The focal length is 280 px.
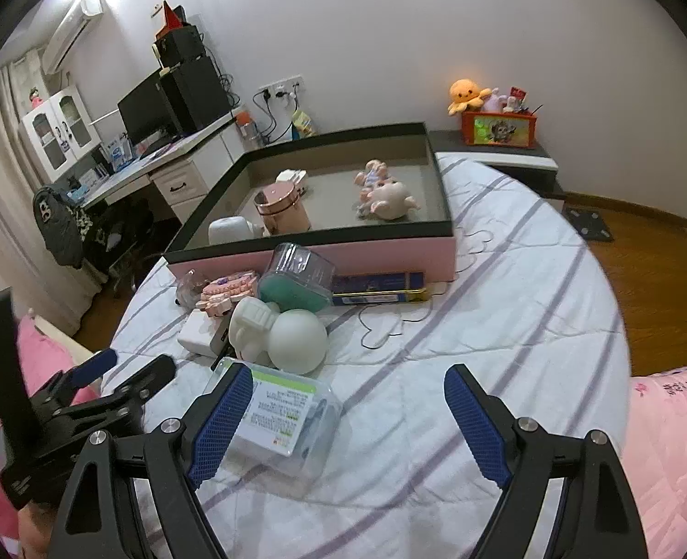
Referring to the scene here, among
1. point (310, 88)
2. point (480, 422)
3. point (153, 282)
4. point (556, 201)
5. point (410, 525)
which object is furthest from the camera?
point (310, 88)

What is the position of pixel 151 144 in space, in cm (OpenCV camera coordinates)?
(-129.3, -92.8, 142.8)

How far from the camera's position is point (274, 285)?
0.190m

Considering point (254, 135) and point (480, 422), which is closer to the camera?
point (480, 422)

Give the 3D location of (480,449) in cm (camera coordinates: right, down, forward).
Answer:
(4.4, 5.4, 7.1)

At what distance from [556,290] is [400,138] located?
27.4 centimetres

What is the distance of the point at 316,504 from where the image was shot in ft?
0.414

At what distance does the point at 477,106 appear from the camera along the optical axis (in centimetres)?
89.0

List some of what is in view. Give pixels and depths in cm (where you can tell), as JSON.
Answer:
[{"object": "orange box", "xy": [497, 130], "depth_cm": 93.0}, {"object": "pink quilt", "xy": [674, 429]}, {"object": "white striped sheet", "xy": [490, 300], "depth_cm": 19.3}, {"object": "clear labelled case", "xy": [283, 420]}, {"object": "blue tin", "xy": [380, 288], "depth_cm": 21.4}, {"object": "green-lidded clear tub", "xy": [297, 279]}]

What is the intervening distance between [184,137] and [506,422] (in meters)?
1.520

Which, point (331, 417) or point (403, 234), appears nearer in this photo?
point (331, 417)

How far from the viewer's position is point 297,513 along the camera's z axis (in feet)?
0.406

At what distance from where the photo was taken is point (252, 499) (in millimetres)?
133

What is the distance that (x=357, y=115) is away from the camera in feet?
4.048

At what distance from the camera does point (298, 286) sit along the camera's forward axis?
0.616 feet

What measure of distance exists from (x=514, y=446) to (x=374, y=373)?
12.5 centimetres

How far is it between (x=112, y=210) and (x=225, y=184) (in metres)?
1.723

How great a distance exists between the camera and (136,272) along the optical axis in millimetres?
1679
